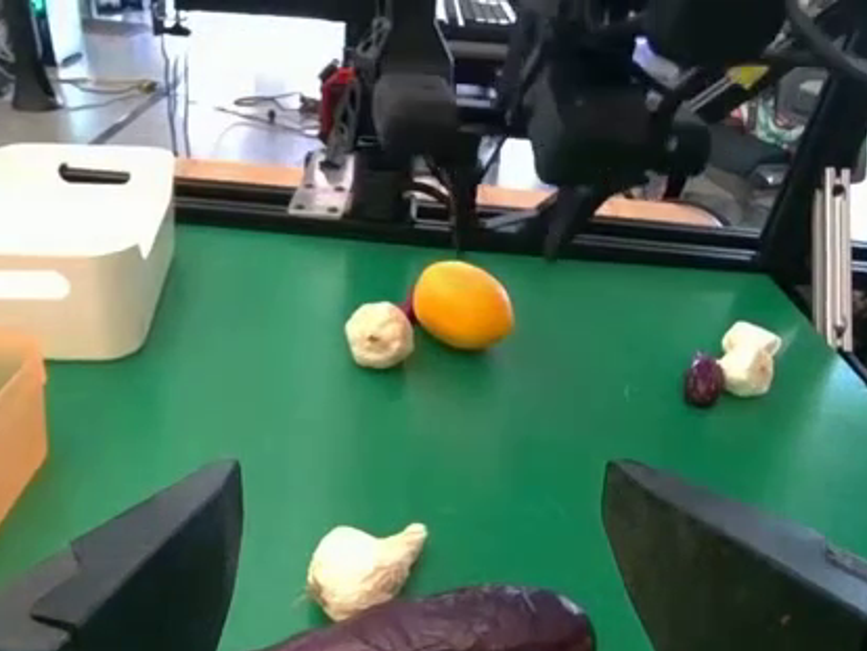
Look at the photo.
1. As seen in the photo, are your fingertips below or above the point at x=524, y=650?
above
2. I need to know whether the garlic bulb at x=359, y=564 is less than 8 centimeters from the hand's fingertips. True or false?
false
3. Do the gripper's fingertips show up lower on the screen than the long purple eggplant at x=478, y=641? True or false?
false
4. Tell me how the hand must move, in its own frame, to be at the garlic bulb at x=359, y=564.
1.2 centimeters to the left / 11.2 centimeters down / 14.5 centimeters forward
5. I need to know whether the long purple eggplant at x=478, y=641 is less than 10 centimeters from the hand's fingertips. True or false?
false
